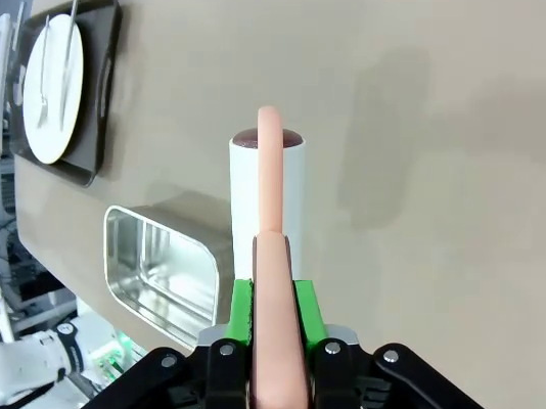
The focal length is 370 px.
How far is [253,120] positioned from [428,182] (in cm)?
17.6

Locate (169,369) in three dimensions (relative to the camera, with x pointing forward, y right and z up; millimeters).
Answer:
(94, -29, -46)

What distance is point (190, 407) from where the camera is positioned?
0.326 feet

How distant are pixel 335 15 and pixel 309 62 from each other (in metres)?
0.050

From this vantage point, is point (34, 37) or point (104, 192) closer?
point (104, 192)

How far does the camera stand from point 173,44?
39.9 cm

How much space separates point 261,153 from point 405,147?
16.3 centimetres

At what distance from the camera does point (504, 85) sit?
0.234 m

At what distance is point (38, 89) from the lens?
572 millimetres

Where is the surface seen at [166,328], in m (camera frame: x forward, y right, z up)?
(0.396, -0.123, -0.141)

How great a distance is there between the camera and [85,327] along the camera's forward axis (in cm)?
75.9

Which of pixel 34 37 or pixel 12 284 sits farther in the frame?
pixel 12 284

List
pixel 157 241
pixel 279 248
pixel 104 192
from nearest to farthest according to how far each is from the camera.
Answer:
1. pixel 279 248
2. pixel 157 241
3. pixel 104 192

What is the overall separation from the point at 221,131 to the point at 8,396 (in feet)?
2.245

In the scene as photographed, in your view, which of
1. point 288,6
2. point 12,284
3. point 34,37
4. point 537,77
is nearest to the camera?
point 537,77

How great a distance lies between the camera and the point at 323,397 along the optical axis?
0.086 metres

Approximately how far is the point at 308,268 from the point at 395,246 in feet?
0.287

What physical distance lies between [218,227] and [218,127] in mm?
107

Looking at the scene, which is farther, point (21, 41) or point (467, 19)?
point (21, 41)

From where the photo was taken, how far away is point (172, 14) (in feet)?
1.295

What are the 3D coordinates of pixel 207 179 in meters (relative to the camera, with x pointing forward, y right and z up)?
(0.398, -0.072, 0.027)

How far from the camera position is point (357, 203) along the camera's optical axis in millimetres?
314

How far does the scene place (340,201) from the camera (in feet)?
1.054
